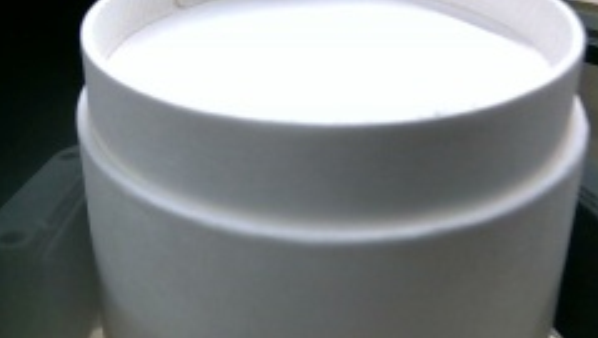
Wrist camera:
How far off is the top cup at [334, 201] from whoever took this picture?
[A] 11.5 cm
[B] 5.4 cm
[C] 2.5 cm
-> [B] 5.4 cm
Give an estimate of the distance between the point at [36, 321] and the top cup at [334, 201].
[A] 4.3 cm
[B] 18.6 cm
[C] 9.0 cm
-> [A] 4.3 cm
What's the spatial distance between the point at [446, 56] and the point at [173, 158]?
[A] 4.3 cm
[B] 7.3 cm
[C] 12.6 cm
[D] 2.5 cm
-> [A] 4.3 cm
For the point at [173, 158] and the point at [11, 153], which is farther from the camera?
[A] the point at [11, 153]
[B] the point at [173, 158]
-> [A] the point at [11, 153]
